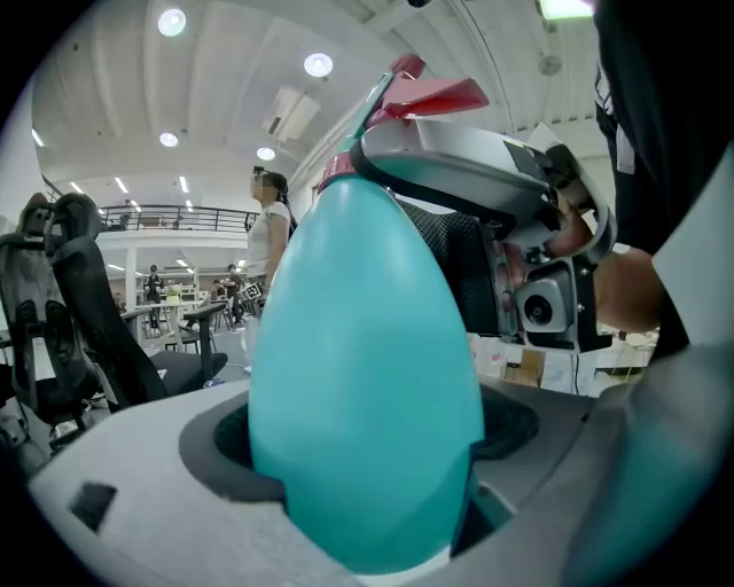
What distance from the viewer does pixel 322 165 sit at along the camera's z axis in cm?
459.9

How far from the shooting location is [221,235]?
14.431 feet

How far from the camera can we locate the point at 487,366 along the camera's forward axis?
1.298m

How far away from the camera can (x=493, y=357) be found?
1.295 metres

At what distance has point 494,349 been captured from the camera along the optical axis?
1.299 meters
